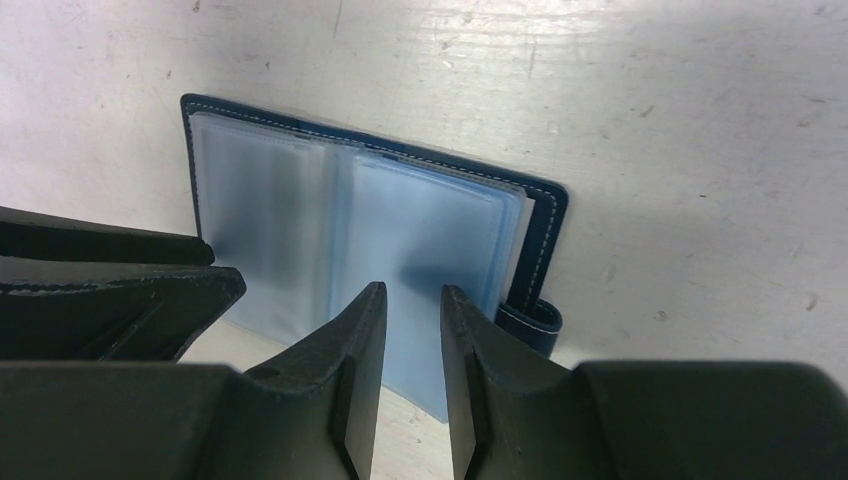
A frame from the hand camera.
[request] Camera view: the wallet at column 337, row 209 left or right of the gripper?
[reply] Left
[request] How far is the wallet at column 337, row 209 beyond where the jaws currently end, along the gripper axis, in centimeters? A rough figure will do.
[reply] 4 cm
